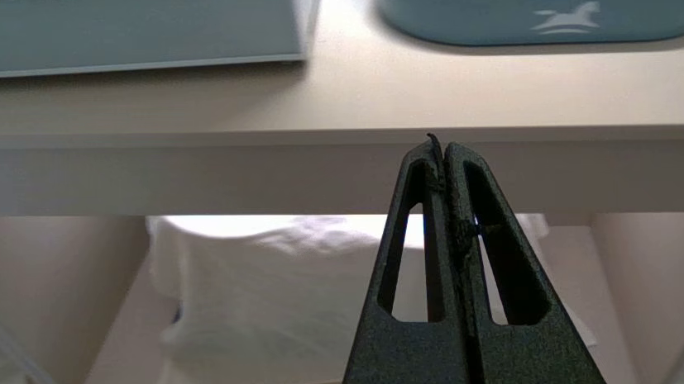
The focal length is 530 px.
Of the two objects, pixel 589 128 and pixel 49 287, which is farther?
pixel 49 287

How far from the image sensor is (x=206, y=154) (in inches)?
17.68

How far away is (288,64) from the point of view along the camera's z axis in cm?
49.4

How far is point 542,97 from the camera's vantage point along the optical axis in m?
0.422

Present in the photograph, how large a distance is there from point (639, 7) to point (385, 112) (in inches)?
9.69

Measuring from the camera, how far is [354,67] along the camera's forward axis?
48.0cm

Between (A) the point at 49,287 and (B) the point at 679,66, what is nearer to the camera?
(B) the point at 679,66

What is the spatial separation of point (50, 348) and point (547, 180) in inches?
27.46

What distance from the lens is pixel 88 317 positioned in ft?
2.811

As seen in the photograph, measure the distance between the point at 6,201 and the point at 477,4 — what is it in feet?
1.495

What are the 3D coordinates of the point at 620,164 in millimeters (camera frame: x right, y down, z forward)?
(223, -22, 413)

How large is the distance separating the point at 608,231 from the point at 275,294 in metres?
0.545

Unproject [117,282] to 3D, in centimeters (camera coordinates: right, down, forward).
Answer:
(-36.2, 14.8, 92.9)

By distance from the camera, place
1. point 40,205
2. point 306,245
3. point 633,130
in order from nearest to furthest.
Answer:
point 633,130, point 40,205, point 306,245

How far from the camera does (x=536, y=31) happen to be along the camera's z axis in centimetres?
47.2

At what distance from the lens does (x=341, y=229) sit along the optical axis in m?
0.688

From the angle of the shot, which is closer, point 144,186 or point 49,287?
point 144,186

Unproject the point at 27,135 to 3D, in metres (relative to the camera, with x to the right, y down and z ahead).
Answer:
(-0.247, -0.045, 0.456)

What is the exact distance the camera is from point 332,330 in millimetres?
779

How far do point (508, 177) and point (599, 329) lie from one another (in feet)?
1.692

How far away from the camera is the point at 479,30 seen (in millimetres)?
479

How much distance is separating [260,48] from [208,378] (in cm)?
55.3

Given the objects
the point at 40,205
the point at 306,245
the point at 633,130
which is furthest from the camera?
the point at 306,245
